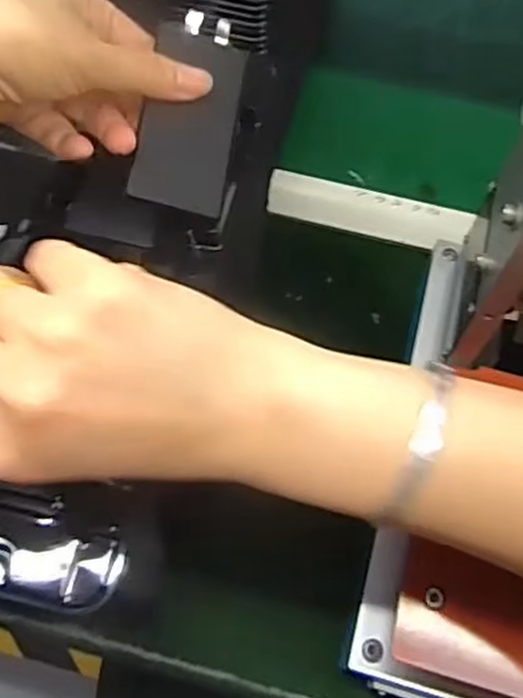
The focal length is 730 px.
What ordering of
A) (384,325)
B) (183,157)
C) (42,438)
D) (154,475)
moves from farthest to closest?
(384,325) > (183,157) > (154,475) > (42,438)

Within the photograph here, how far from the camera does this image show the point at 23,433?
207 millimetres

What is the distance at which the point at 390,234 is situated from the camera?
51.9cm

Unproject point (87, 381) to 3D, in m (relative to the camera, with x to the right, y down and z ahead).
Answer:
(-0.049, 0.008, 0.210)

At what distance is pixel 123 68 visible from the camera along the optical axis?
0.286m

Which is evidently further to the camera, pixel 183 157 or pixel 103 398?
pixel 183 157

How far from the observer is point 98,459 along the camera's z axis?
0.222m

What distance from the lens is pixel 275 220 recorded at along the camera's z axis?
0.505 m

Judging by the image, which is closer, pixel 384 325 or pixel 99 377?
pixel 99 377

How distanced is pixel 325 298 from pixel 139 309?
302 mm

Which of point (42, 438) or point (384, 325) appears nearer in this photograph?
point (42, 438)

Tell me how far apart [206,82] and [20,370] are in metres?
0.168

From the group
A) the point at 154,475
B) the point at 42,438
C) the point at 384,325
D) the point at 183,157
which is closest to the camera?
the point at 42,438

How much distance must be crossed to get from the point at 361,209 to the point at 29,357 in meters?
0.364

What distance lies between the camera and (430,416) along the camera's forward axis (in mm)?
230

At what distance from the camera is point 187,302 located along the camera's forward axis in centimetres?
22.4

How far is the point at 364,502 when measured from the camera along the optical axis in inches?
9.31

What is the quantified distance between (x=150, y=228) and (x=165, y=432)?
5.57 inches

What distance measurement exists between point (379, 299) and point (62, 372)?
326mm

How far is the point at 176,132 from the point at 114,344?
0.450 feet

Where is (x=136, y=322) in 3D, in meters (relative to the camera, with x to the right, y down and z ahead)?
(-0.036, -0.009, 0.216)

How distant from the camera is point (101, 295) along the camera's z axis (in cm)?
21.2

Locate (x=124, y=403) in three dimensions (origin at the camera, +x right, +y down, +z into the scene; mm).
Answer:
(-40, 14, 218)
